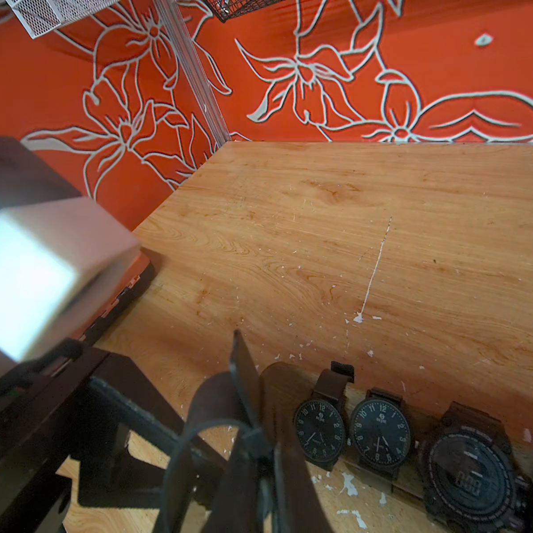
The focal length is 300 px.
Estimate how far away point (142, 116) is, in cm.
71.2
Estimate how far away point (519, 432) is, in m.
0.245
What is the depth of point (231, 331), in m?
0.411
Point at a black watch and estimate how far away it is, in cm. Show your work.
Location: (380, 431)
Edges: (355, 447), (411, 432)
Size in the image = √((411 − 355)² + (447 − 432)²) = 58 px
Real size ≈ 3.7 cm
Distance = focal length × real size ÷ size in the image = 300 × 3.7 ÷ 58 = 19.1 cm
